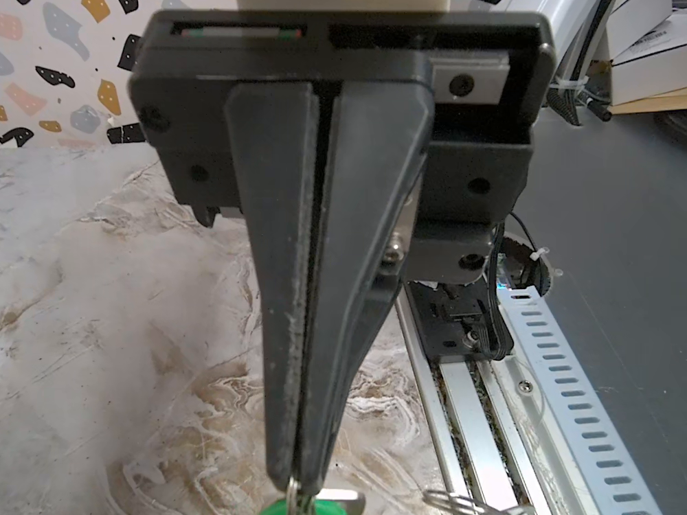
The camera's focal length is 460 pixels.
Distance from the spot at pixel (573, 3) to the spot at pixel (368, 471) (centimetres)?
About 31.7 cm, straight-line.
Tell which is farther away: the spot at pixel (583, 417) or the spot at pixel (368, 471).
The farther one is the spot at pixel (583, 417).
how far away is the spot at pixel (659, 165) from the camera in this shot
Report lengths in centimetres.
62.2 cm, roughly.
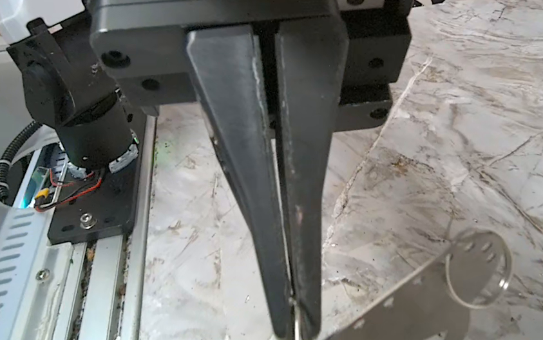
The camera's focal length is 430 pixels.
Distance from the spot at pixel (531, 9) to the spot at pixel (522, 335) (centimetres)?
About 54.2 cm, straight-line.
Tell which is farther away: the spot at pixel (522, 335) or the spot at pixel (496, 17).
The farther one is the spot at pixel (496, 17).
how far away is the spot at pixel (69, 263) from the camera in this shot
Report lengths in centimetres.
38.7 cm, roughly.
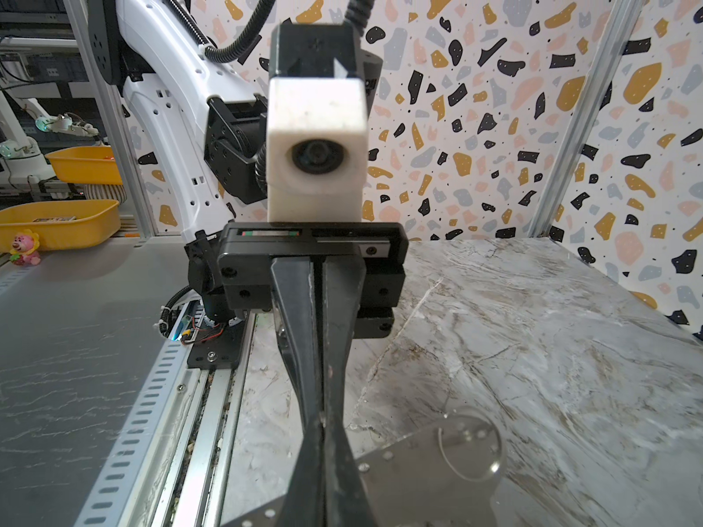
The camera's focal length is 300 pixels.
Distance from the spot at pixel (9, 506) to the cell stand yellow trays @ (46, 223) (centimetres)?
About 52.2 cm, straight-line.
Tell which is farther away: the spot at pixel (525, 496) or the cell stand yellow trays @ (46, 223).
The farther one is the cell stand yellow trays @ (46, 223).
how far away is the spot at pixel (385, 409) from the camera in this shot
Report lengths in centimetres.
36.9 cm, roughly.
